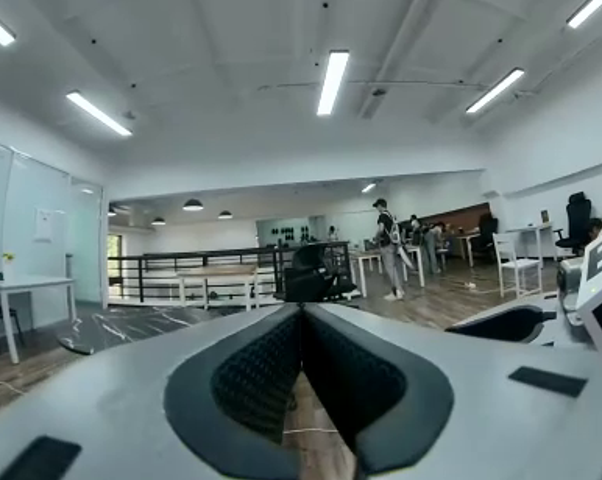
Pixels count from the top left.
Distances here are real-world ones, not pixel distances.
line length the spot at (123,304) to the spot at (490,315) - 16.5 feet.
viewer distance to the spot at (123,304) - 12.2 feet.
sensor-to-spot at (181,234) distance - 15.4 feet.
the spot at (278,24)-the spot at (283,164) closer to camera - The spot at (278,24).
